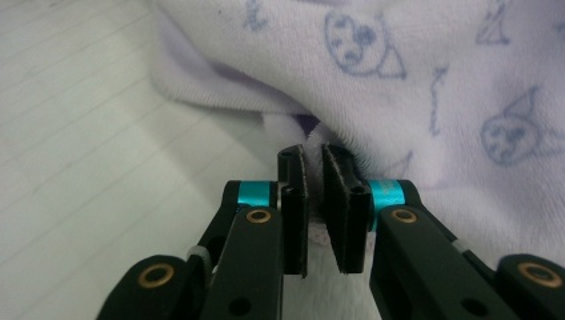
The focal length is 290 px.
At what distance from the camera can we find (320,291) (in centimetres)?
9.6

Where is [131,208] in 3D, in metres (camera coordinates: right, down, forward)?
(-0.057, 0.019, 0.110)

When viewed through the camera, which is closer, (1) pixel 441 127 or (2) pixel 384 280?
(2) pixel 384 280

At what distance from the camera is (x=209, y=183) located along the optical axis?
0.377 ft

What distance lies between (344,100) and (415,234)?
4.8 centimetres

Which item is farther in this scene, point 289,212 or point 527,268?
point 289,212

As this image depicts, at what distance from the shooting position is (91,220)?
107 millimetres

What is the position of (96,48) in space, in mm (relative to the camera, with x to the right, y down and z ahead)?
(-96, -58, 149)

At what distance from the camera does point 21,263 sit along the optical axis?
0.100m

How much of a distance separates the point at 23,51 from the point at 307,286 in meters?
0.179

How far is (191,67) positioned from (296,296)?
0.108 m

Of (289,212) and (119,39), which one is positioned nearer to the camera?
(289,212)

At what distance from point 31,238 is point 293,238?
9.8 centimetres

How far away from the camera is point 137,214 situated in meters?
0.109

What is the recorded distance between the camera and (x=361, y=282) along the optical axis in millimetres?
93

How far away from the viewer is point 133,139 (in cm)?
12.4

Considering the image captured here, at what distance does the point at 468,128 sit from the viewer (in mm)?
98

